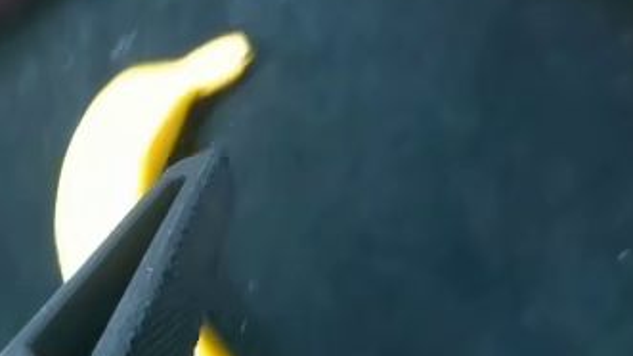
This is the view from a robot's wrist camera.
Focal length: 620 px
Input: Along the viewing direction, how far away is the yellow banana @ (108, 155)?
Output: 10.0 inches.
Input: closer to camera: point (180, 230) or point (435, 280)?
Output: Point (180, 230).
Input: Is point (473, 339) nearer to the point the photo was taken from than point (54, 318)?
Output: No.
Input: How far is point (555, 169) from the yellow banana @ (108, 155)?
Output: 6.8 inches.
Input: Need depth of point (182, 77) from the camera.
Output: 10.1 inches.
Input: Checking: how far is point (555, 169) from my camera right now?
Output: 9.2 inches.
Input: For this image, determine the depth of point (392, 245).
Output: 9.7 inches.
